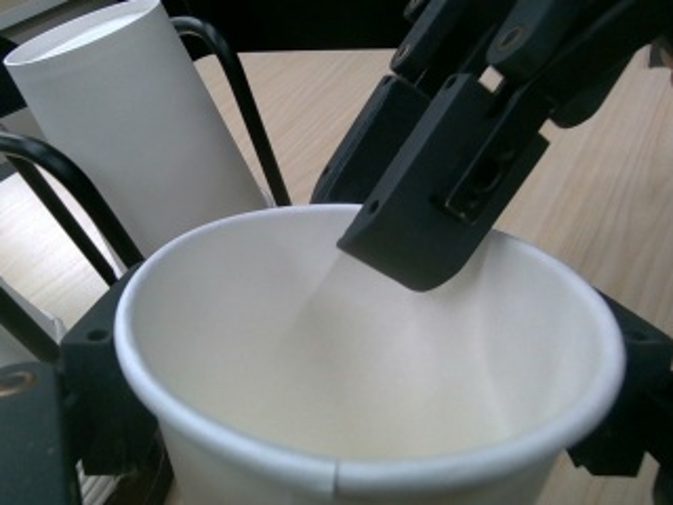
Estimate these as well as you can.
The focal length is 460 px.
### i need the depth for the spot at x=657, y=249
Answer in millimetres.
214

### What's the camera depth reading for the paper cup at x=375, y=379? Answer in millimetres.
102

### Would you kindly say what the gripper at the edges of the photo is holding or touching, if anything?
Its dark jaws are on either side of a white paper cup, which it seems to be holding.

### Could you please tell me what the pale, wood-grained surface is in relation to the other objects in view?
Underneath them

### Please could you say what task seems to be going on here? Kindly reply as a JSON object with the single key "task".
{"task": "handling a white paper cup with robot grippers"}

